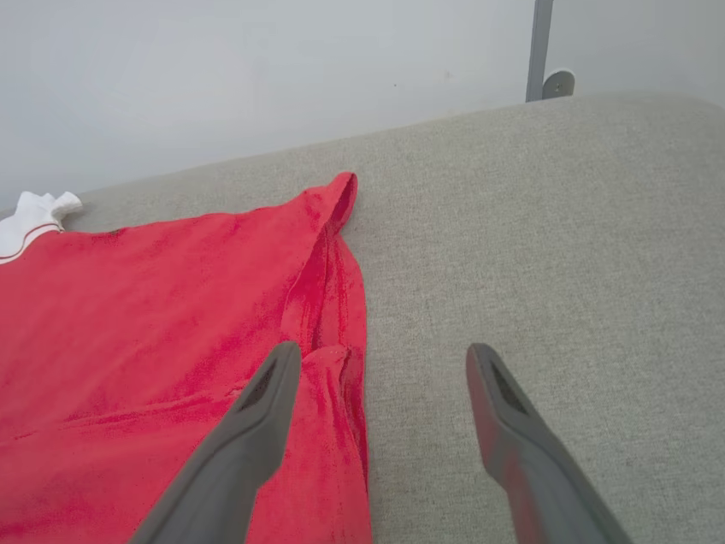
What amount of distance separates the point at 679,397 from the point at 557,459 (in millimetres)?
194

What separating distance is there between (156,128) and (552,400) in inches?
21.92

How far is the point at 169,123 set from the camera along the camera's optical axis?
54.7 centimetres

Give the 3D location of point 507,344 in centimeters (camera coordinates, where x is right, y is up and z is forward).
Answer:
(8.3, -4.2, 23.9)

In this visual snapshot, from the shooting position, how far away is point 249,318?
0.907 feet

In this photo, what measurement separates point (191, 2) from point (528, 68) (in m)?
0.393

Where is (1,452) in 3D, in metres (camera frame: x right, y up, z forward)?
(-0.217, -0.109, 0.249)

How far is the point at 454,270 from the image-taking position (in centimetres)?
27.5

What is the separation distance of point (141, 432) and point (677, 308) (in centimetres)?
31.9

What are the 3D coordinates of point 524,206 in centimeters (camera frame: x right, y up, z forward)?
(11.6, 4.7, 30.0)

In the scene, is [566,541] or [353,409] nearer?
[566,541]

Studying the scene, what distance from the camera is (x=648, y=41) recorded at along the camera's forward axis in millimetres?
531

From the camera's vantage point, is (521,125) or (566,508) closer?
(566,508)

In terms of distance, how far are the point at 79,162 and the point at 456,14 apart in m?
0.523

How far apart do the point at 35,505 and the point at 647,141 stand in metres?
0.486

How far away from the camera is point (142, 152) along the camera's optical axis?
0.577 m

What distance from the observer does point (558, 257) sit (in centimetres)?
26.8

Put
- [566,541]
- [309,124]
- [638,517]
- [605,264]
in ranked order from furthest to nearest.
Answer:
[309,124] > [605,264] > [638,517] > [566,541]

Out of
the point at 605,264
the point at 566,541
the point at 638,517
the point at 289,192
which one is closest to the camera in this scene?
the point at 566,541

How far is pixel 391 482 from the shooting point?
0.212 m

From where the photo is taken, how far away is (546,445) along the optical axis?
0.241 ft

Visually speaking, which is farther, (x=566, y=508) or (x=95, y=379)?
(x=95, y=379)

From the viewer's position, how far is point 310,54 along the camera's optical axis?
49.0cm
